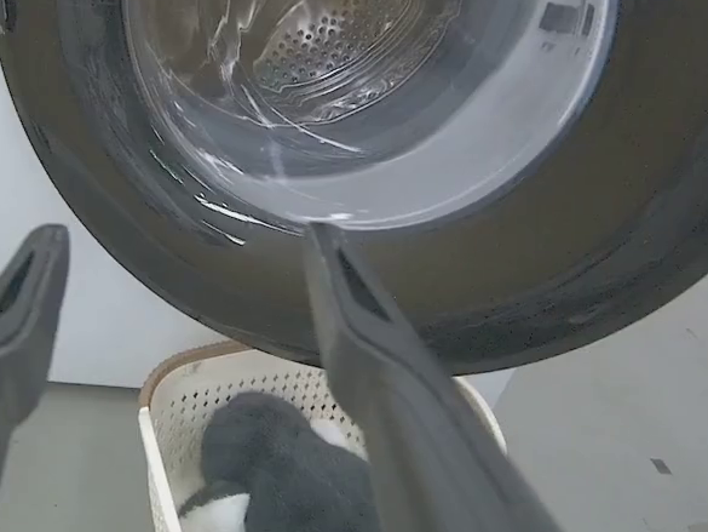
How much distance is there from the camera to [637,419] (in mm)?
883

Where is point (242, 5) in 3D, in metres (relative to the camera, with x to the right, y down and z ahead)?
(-0.087, -0.210, 0.459)

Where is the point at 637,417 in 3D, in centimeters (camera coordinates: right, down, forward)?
(35.3, 19.2, 88.7)

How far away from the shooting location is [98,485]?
57.9 centimetres

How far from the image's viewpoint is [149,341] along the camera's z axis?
604mm

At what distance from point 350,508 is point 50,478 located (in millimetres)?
308

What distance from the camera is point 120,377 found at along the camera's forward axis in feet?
2.067

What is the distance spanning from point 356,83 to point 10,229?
34.1cm

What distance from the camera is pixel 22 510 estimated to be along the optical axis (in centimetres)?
53.3

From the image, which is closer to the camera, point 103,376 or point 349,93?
point 349,93

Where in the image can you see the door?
(700, 148)

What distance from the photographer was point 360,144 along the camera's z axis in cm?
53.6

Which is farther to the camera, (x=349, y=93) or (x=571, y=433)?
(x=571, y=433)

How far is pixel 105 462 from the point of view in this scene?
0.600 m

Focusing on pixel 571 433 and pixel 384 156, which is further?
pixel 571 433

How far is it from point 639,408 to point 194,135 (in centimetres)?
70.9

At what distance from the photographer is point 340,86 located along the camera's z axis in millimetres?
518

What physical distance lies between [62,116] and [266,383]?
1.113 ft
